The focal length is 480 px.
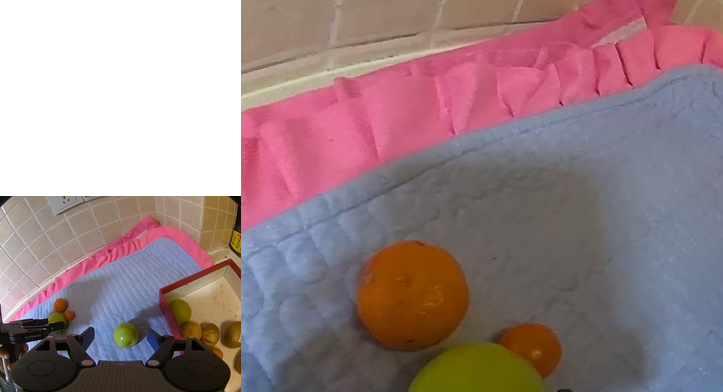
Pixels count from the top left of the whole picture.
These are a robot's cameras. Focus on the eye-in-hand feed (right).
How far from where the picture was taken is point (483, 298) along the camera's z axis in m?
0.201

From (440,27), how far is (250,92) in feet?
0.426

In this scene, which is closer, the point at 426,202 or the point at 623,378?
the point at 623,378

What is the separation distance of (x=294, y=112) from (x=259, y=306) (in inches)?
4.05

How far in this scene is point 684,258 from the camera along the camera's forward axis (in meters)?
0.263

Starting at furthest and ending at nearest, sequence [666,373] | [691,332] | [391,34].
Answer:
1. [391,34]
2. [691,332]
3. [666,373]

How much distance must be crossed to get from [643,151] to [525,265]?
0.157 m

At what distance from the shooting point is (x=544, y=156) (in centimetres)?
28.2

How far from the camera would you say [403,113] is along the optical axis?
0.814 ft

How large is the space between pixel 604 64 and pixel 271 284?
295mm

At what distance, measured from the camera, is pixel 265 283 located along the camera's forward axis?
173mm

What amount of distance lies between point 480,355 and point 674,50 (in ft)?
1.224

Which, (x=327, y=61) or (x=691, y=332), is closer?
(x=691, y=332)

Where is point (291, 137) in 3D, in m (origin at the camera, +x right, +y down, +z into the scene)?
(-0.089, -0.031, 0.212)

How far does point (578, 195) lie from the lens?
26.9 centimetres

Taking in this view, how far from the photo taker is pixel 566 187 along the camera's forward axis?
10.61 inches

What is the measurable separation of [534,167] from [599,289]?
0.082 m

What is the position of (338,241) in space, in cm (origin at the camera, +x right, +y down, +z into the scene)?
(-6.1, 1.8, 19.7)

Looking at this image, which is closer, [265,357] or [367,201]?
[265,357]

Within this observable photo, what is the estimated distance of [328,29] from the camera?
0.241 metres

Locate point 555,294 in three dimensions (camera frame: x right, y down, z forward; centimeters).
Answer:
(3.4, 4.5, 21.5)

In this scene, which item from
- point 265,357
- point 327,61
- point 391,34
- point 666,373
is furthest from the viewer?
point 391,34

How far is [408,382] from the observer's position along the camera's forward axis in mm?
165
